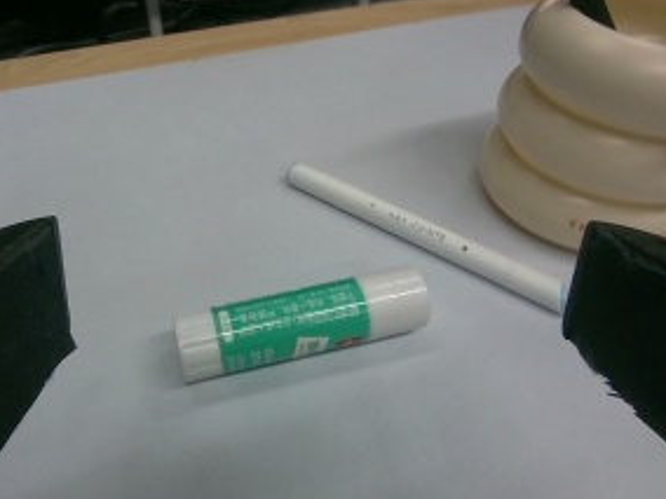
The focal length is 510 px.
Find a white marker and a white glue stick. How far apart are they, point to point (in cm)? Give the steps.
White marker: at (538, 286), depth ~ 21.5 cm
White glue stick: at (252, 333), depth ~ 18.3 cm
Offset across the image ~ 12.1 cm
Depth offset = 21.5 - 18.3 = 3.2 cm
Distance = sqrt(offset across the image**2 + depth offset**2) = sqrt(12.1**2 + 3.2**2) = 12.5 cm
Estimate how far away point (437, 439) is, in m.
0.177
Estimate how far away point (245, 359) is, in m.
0.185
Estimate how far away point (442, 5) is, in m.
0.529
